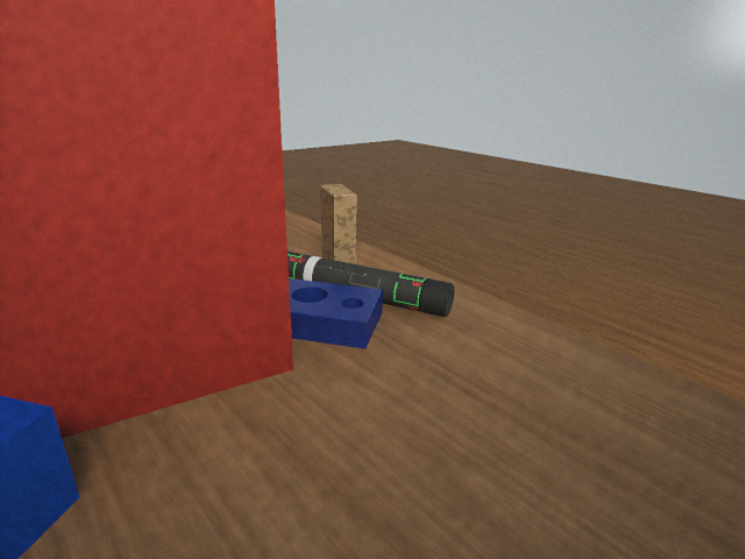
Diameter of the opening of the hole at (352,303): 11mm
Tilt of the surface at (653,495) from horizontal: 0°
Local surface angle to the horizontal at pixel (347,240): 90°
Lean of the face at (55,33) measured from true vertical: 0°
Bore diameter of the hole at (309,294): 19mm
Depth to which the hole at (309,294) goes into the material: 6mm
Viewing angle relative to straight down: 66°
